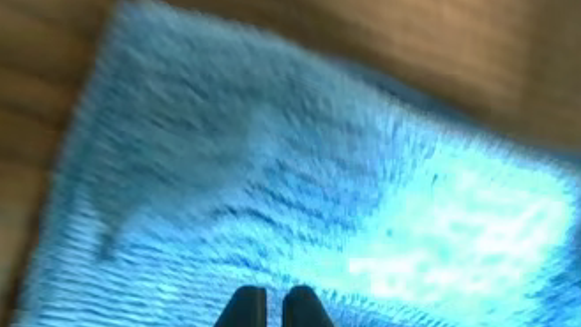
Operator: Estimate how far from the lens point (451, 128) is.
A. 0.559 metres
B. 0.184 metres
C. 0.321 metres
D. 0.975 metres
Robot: B
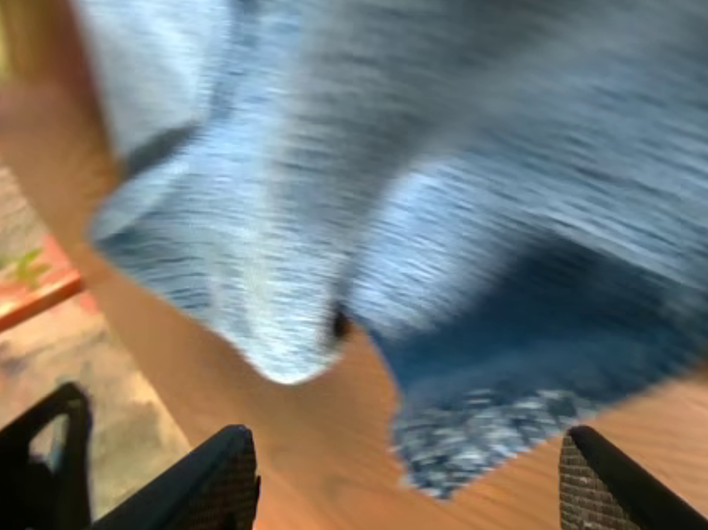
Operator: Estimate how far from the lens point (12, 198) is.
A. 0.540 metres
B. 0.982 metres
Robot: B
